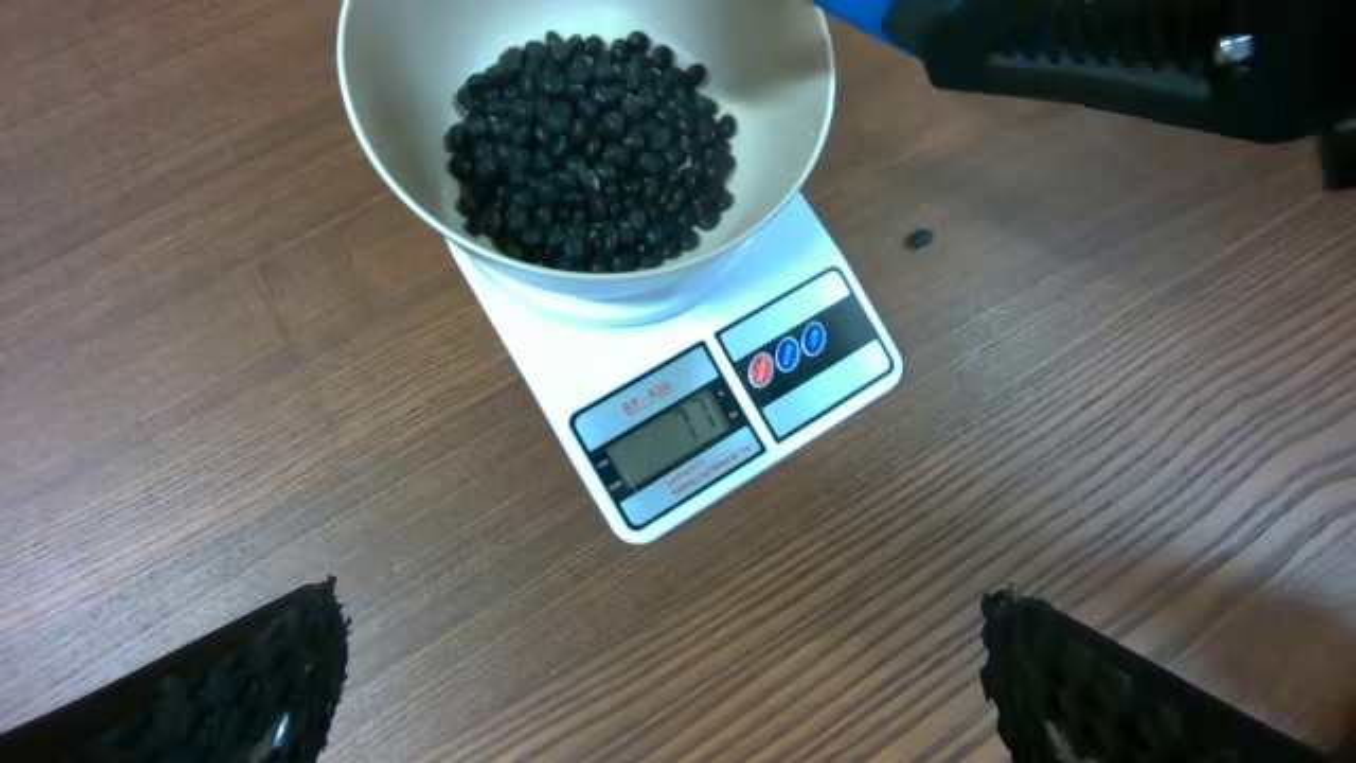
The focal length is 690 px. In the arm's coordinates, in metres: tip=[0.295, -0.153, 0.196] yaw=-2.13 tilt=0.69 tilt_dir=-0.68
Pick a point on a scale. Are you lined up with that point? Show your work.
Scale: at (689, 382)
Going straight down, the gripper lands at: (629, 572)
Gap right in the picture ≈ 0.023 m
Gap up in the picture ≈ 0.080 m
Picture right, in the arm's axes = (cos(yaw), sin(yaw)) = (cos(-2.13), sin(-2.13)) = (-0.531, -0.848)
Picture up, in the arm's axes = (-sin(yaw), cos(yaw)) = (0.848, -0.531)
Move = gap right * picture right + gap up * picture up = 0.023 * (-0.531, -0.848) + 0.080 * (0.848, -0.531) = (0.056, -0.062) m
New position = tip + move = (0.295, -0.153) + (0.056, -0.062) = (0.351, -0.215) m
Length of the move = sqrt(0.056^2 + (-0.062)^2) = 0.084 m
Lined up (within 0.02 m)? 0.084 >= 0.02, so no
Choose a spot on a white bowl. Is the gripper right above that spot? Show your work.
White bowl: at (416, 43)
Going straight down, the gripper lands at: (629, 572)
Gap right in the picture ≈ -0.087 m
Gap up in the picture ≈ 0.196 m
Picture right, in the arm's axes = (cos(yaw), sin(yaw)) = (cos(-2.13), sin(-2.13)) = (-0.531, -0.848)
Picture up, in the arm's axes = (-sin(yaw), cos(yaw)) = (0.848, -0.531)
Move = gap right * picture right + gap up * picture up = -0.087 * (-0.531, -0.848) + 0.196 * (0.848, -0.531) = (0.212, -0.030) m
New position = tip + move = (0.295, -0.153) + (0.212, -0.030) = (0.507, -0.183) m
Length of the move = sqrt(0.212^2 + (-0.030)^2) = 0.214 m
Lined up (within 0.02 m)? 0.214 >= 0.02, so no
